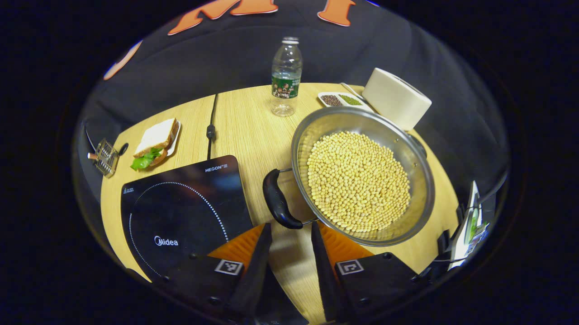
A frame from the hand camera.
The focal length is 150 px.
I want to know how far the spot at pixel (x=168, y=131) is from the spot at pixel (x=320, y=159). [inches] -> about 12.7 inches
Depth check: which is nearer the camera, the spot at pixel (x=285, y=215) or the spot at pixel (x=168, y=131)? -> the spot at pixel (x=285, y=215)
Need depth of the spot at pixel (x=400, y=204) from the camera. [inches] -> about 7.5 inches
